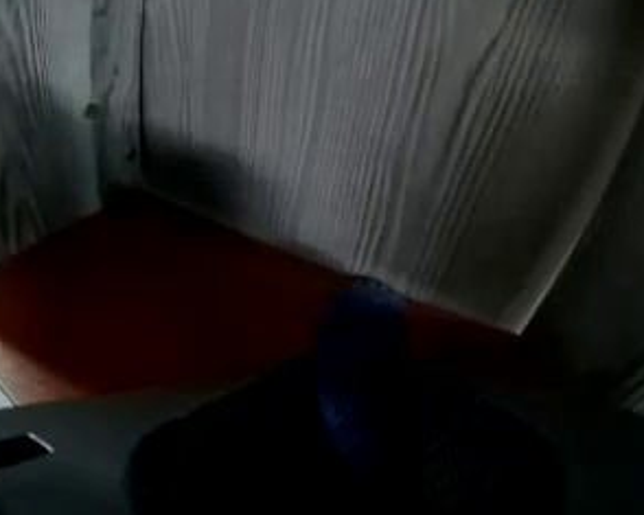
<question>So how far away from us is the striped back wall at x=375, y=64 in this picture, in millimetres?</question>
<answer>The striped back wall at x=375, y=64 sits about 118 millimetres away.</answer>
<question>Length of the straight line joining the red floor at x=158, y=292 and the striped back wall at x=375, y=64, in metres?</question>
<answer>About 0.138 metres, straight-line.</answer>
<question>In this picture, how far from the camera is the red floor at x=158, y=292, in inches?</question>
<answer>5.8 inches.</answer>
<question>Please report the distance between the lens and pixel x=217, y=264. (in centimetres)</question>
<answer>The camera is 17.1 centimetres from pixel x=217, y=264.</answer>
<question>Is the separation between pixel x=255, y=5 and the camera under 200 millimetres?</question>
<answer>Yes</answer>
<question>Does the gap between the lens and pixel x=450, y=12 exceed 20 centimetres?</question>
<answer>No</answer>
